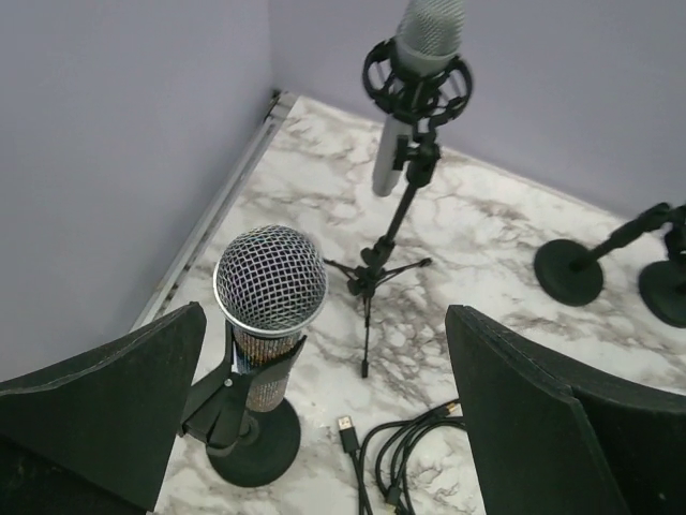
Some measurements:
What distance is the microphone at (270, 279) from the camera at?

Maybe 17.6 cm.

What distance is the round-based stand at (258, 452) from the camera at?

Maybe 47.5 cm.

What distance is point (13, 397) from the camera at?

Maybe 6.9 cm.

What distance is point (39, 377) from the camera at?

Maybe 8.4 cm.

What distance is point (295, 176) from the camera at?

Maybe 65.8 cm.

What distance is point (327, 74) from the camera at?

Maybe 68.7 cm.

